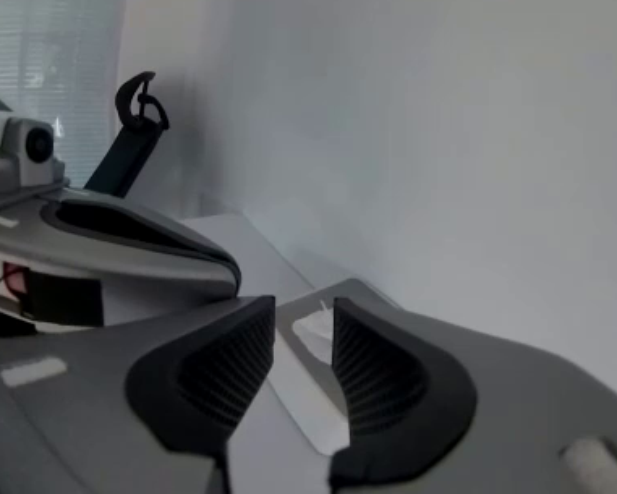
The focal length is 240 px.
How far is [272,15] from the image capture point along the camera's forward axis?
295mm

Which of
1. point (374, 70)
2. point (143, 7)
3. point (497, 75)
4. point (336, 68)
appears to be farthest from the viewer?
point (143, 7)

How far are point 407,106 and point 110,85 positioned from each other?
109.6 centimetres

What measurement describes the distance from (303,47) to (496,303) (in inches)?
14.52

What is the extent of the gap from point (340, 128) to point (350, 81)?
0.06 meters

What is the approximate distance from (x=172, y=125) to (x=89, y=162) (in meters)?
0.40

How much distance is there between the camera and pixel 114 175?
51.7cm

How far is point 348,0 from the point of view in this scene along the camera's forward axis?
0.19 metres

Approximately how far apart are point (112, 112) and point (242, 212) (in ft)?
2.65

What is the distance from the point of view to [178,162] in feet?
3.18

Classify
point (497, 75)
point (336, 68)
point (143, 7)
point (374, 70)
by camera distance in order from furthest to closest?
point (143, 7) → point (336, 68) → point (374, 70) → point (497, 75)

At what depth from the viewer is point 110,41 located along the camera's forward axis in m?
0.55

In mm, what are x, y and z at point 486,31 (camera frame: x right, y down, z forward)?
(140, -152, 114)

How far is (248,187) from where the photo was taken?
47.1cm

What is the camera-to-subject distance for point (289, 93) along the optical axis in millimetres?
311

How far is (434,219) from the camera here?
0.20 m

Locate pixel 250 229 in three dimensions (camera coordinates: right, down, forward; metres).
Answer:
(-0.108, -0.031, 0.451)

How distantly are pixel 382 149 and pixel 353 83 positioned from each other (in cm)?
8.5

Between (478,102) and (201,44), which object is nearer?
(478,102)

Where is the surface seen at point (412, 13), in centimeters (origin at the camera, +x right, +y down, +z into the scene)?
(10.0, -20.5, 14.8)

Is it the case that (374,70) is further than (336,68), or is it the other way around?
(336,68)

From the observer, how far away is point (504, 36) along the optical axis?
0.350 feet
